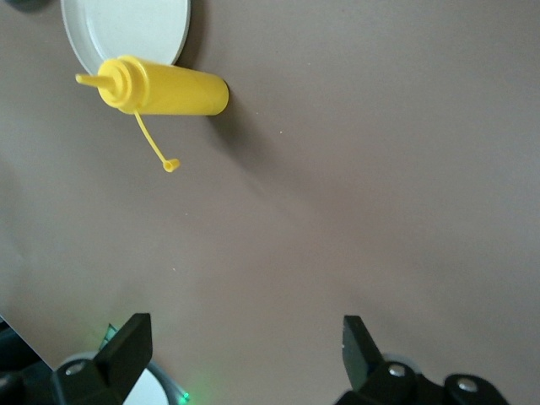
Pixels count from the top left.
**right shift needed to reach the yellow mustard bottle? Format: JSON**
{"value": false}

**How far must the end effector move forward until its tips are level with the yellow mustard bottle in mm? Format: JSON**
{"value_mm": 118}

